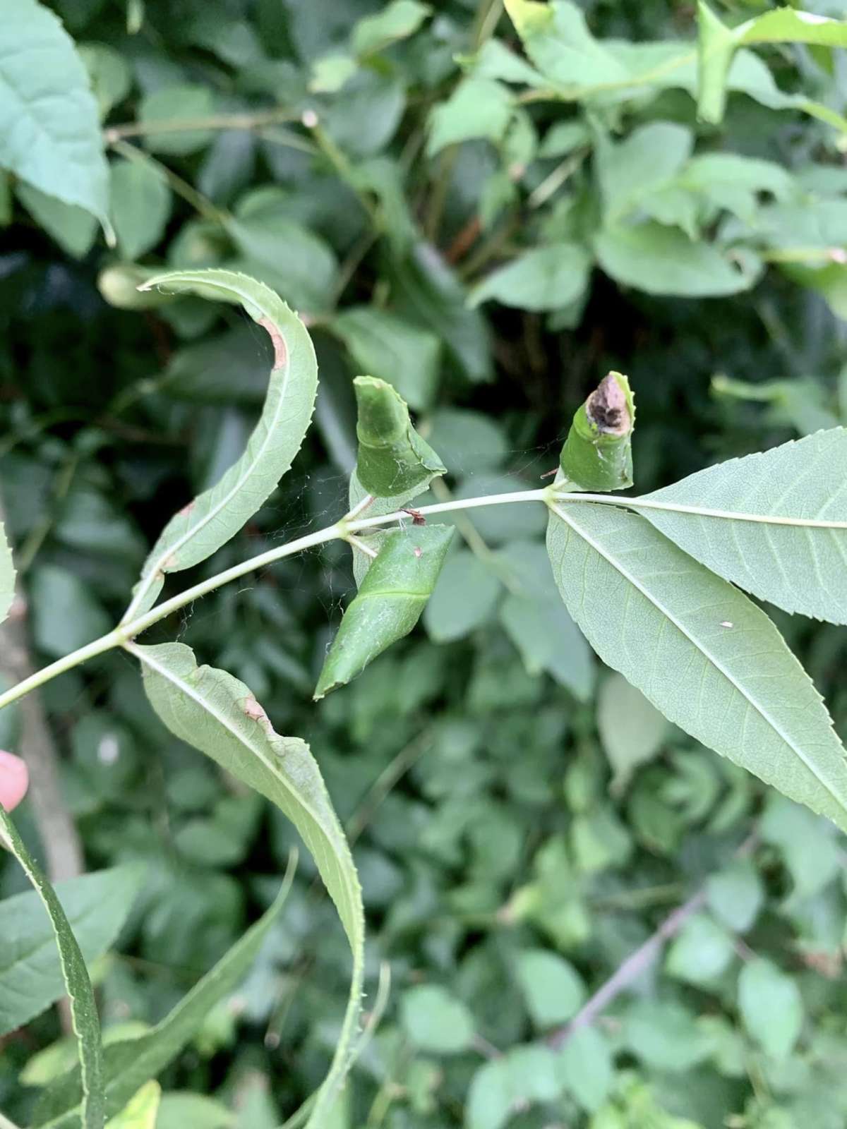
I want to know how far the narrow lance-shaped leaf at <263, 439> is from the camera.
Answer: 6.3 inches
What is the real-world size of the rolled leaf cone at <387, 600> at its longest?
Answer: 1.2 inches
